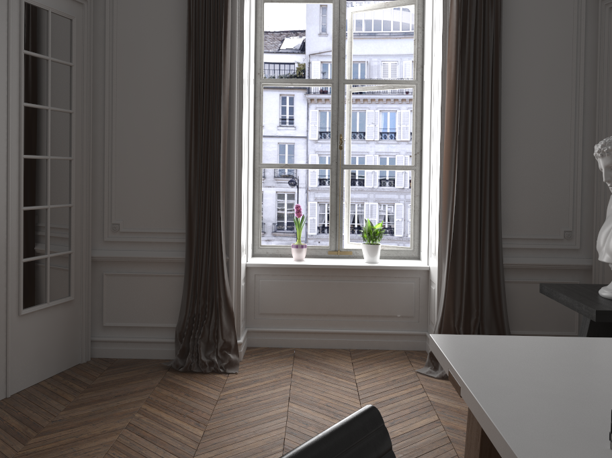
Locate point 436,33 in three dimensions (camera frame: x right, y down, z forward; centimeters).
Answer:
(102, -153, 453)

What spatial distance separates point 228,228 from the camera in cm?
447

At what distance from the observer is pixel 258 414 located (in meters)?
3.58

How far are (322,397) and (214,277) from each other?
118 cm

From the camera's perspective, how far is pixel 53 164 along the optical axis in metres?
4.02

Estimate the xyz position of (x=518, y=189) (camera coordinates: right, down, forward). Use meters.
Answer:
(1.58, -0.30, 4.44)

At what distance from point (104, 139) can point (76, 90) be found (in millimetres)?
424

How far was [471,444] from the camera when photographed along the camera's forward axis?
85.8 inches

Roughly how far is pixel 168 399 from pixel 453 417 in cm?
173

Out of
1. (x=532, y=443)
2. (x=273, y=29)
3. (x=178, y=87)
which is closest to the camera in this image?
(x=532, y=443)

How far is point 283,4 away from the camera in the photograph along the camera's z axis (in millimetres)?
7743

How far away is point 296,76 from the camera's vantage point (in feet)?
25.7

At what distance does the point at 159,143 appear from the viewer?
14.6ft

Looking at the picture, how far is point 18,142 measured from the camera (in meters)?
3.70

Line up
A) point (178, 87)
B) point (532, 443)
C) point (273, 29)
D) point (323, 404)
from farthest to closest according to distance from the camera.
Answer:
point (273, 29), point (178, 87), point (323, 404), point (532, 443)

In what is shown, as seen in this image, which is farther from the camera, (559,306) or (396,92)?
(396,92)

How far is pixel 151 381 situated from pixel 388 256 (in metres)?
2.21

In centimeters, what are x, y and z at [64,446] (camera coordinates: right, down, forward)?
(-124, 111, 313)

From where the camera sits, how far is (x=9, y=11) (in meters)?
3.53

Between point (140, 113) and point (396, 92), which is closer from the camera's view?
point (140, 113)

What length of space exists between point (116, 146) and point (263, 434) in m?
2.41

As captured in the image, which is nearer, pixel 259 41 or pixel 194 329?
pixel 194 329

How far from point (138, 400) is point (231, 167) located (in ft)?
5.64
